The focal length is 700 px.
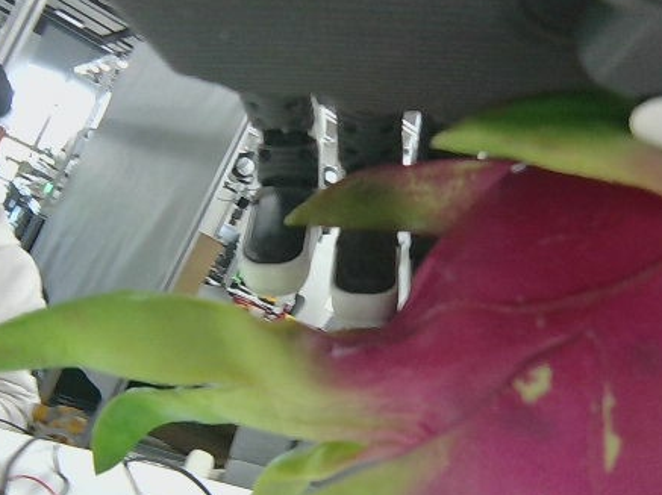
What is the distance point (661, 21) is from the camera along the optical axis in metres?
0.064

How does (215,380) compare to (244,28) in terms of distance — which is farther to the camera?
(215,380)

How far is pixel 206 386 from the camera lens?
13.2 centimetres

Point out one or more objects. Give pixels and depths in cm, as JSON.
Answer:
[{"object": "fruit", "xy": [611, 423], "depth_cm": 9.2}]

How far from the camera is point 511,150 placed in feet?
0.308

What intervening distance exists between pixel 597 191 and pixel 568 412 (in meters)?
0.032

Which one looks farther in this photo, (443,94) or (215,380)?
(215,380)

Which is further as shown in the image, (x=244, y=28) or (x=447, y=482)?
(x=447, y=482)

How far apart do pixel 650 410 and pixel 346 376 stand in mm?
47

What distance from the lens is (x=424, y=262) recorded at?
11.4 centimetres

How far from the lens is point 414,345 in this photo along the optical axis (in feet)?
0.354

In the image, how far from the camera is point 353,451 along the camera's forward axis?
122 mm

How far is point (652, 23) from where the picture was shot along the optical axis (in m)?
0.064

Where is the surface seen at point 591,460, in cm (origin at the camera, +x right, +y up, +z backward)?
(3.6, -3.0, -9.4)

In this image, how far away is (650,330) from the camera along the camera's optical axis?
0.091 meters

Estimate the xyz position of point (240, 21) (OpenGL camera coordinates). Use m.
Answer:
(-0.011, 0.026, -0.084)

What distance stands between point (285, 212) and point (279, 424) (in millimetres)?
54

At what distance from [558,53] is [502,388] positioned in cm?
4.7
